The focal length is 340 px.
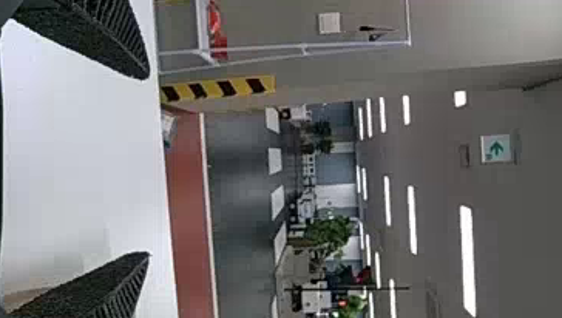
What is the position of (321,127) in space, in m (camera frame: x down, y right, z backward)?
(-1.038, 1.345, -11.018)

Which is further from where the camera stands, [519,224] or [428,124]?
[428,124]

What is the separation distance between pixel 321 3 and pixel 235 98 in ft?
2.63

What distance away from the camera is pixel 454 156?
4177mm

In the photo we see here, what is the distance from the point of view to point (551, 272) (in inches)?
96.46

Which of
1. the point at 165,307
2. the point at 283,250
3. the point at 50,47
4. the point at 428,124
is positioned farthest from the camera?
the point at 283,250

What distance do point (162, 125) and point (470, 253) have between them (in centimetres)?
365.8

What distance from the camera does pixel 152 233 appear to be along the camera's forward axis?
0.52m

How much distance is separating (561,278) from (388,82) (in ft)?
6.23

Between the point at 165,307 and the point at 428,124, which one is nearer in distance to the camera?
the point at 165,307

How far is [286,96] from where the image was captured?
237.0cm

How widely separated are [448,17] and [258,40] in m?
1.12

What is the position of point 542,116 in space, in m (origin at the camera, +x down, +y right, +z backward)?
(-0.316, 1.944, -2.454)

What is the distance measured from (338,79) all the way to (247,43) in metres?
0.61

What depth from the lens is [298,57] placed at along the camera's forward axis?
6.768 feet

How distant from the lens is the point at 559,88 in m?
2.27

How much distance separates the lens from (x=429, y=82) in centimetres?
228.5

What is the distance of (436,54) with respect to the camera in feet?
6.40

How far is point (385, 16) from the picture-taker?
199.9 centimetres

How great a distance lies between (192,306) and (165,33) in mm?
2046

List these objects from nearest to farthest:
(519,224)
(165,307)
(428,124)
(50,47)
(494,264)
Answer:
(50,47)
(165,307)
(519,224)
(494,264)
(428,124)

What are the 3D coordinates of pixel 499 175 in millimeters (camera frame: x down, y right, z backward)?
(153, 2063, -3118)
